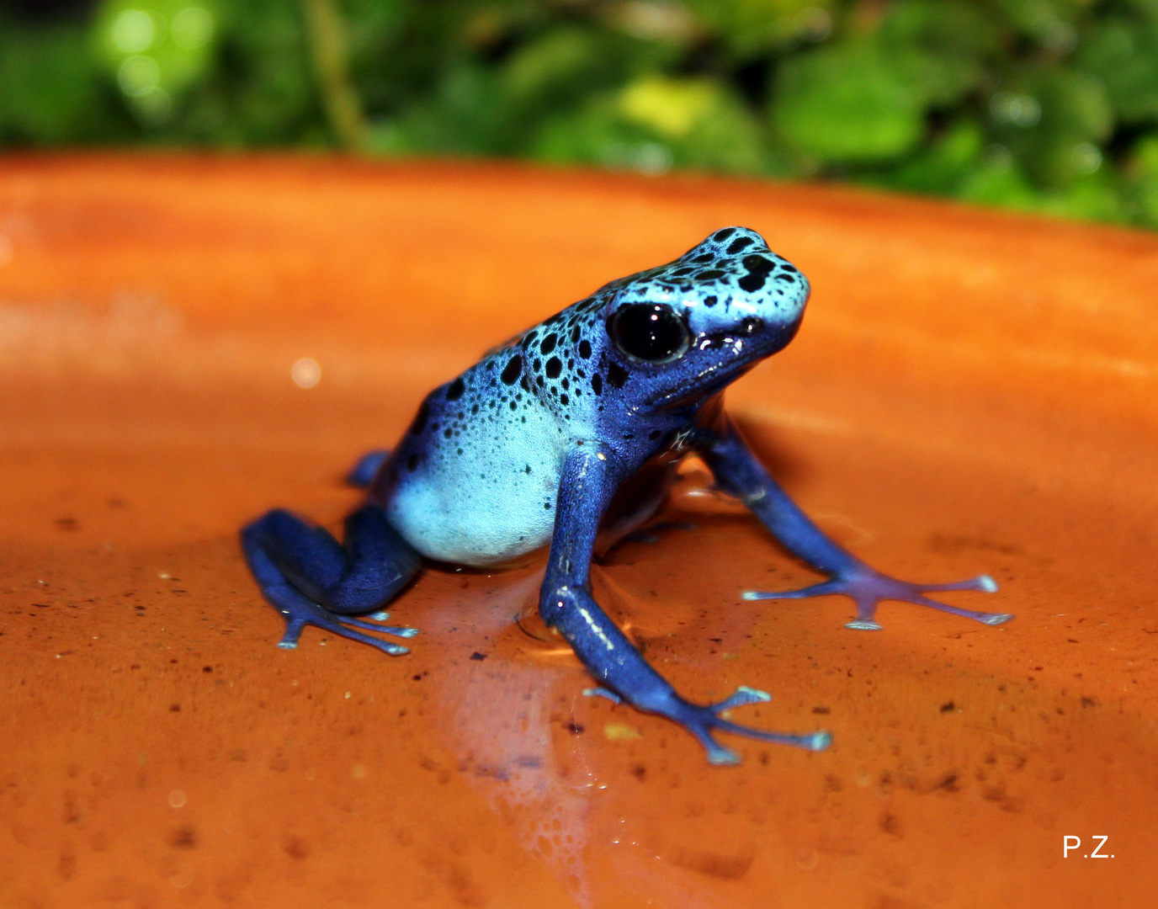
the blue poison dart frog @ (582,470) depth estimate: 4.1 inches
